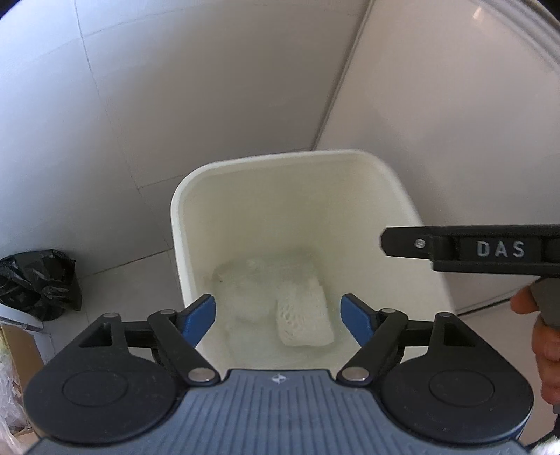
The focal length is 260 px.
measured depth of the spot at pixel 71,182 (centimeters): 30
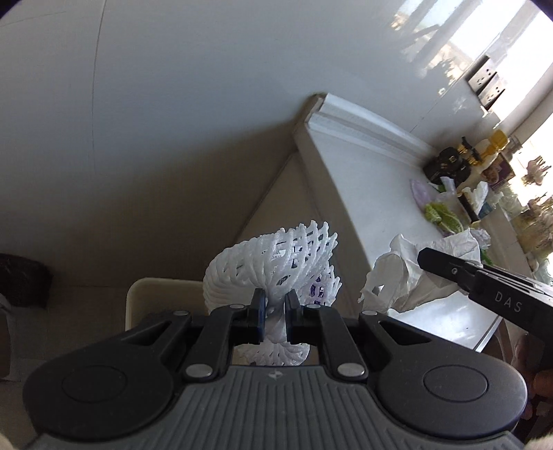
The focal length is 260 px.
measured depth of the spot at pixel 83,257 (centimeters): 52
